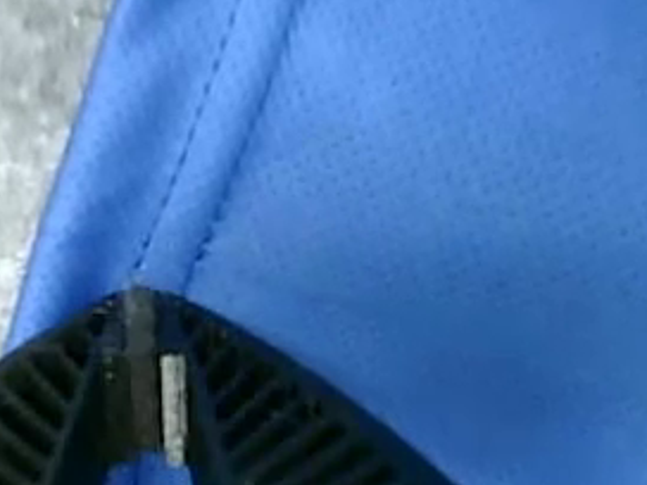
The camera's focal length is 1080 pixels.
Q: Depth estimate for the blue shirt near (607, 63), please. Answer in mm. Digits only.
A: 119
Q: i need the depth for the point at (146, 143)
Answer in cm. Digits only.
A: 11.5
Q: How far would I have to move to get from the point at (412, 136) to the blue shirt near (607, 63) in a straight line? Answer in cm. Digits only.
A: 2.2
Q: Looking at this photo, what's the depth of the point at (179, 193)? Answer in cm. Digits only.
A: 11.8
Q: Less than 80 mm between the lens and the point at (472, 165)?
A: No.
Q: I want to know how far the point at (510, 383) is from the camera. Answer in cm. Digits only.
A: 12.9
